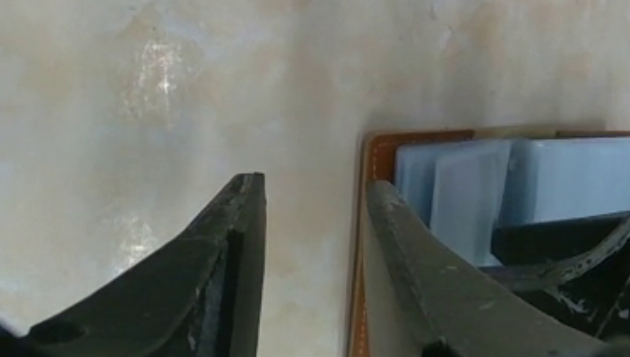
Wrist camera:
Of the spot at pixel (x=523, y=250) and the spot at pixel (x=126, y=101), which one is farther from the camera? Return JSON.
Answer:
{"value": "spot at pixel (x=523, y=250)"}
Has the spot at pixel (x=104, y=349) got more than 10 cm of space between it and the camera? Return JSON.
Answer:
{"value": false}
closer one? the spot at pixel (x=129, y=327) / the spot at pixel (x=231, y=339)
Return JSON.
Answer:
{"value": "spot at pixel (x=129, y=327)"}
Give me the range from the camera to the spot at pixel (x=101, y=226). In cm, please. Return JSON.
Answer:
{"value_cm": 21.5}
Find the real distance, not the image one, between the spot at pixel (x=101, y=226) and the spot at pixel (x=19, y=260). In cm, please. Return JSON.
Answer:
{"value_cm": 2.4}
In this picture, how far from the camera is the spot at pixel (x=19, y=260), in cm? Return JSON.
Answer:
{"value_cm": 20.3}
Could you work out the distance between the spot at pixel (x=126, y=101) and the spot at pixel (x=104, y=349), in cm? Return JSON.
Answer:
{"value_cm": 15.4}
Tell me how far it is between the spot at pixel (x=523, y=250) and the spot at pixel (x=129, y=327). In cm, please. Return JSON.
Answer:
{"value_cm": 23.8}
